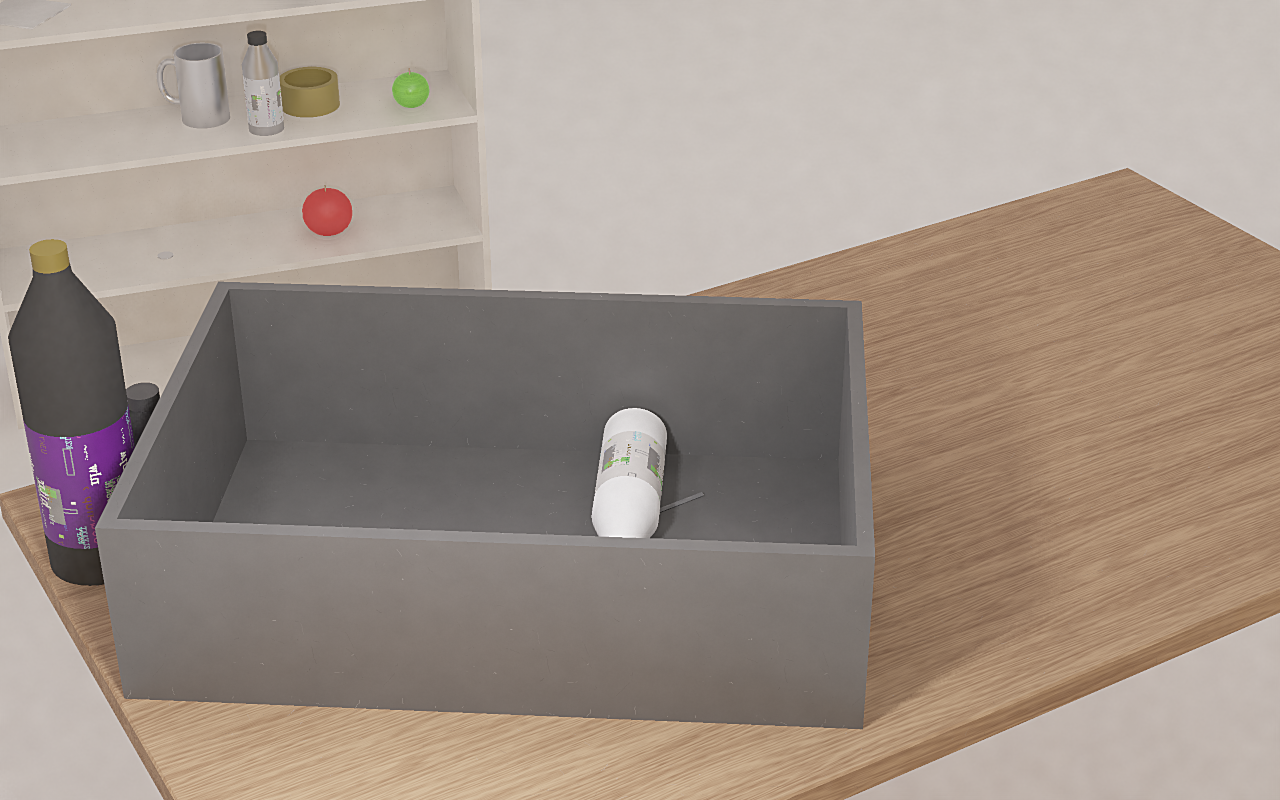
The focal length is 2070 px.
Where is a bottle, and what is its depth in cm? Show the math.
Location: (630, 475)
Endpoints: (598, 470), (662, 477)
Apparent size = sqrt((662 - 598)**2 + (477 - 470)**2) = 64 px
Real size ~ 5.8 cm
Depth = focal length * real size / apparent size = 2070 * 5.8 / 64 = 187.6 cm
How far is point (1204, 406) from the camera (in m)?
2.070
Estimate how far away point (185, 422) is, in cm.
179.6
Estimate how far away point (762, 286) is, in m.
2.284
